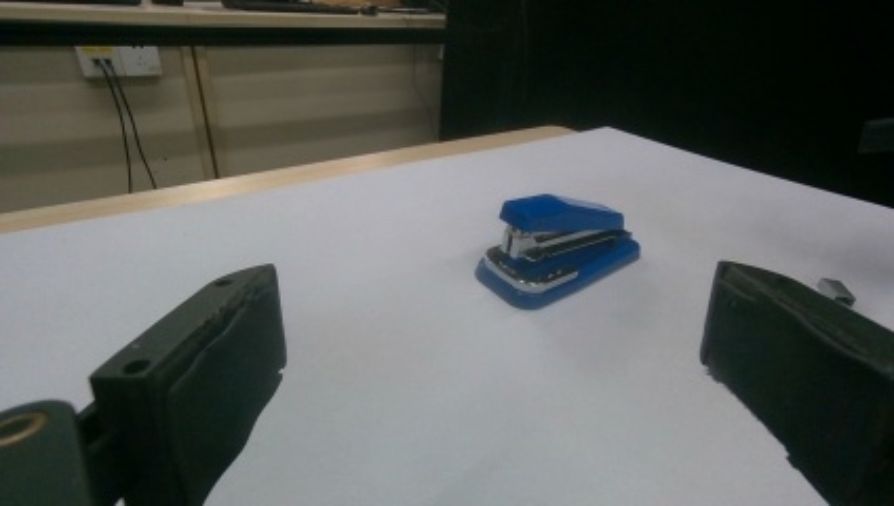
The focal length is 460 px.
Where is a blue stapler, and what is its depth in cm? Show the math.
Location: (566, 245)
Edge pixels: (477, 277), (609, 211)
Apparent size = sqrt((609 - 477)**2 + (277 - 211)**2) = 148 px
Physical size ~ 10.7 cm
Depth = focal length * physical size / apparent size = 460 * 10.7 / 148 = 33.3 cm
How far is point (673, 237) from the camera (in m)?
0.40
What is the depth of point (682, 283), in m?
0.34
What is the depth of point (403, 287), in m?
0.30
